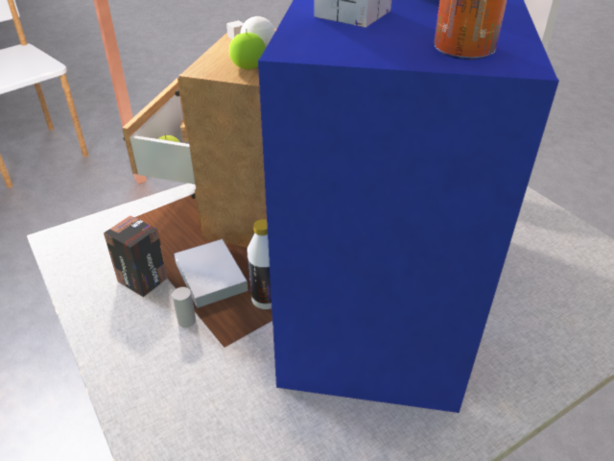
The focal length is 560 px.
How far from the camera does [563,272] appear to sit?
117.2 centimetres

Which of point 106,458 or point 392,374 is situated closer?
point 392,374

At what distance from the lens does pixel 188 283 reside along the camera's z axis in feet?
3.63

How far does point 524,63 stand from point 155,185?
87.85 inches

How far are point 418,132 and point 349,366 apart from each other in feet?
1.39

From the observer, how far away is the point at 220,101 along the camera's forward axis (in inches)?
40.19

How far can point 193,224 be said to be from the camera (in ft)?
4.25

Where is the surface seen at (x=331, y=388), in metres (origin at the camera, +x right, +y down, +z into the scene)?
(0.040, 0.260, 0.929)

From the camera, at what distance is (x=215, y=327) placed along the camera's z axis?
1.05 m

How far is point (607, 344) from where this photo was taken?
1.03 metres

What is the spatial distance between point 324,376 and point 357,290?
0.21 m

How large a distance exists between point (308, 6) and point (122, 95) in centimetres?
181.7

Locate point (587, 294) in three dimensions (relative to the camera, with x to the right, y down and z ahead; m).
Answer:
(0.559, 0.127, 1.123)

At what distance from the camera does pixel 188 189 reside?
4.597ft

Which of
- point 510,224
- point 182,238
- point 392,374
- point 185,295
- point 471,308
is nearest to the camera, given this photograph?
point 510,224

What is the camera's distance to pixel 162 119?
4.117 feet

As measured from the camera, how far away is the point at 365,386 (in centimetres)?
91.1

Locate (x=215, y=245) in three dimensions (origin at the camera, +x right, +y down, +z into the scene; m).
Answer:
(-0.194, 0.031, 1.194)

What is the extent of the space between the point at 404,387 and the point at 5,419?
4.416 feet

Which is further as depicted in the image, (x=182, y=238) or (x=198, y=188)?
(x=182, y=238)

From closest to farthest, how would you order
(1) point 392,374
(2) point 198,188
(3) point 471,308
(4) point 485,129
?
(4) point 485,129 < (3) point 471,308 < (1) point 392,374 < (2) point 198,188

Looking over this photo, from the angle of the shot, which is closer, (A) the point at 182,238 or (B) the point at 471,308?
(B) the point at 471,308

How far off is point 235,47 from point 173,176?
322 mm
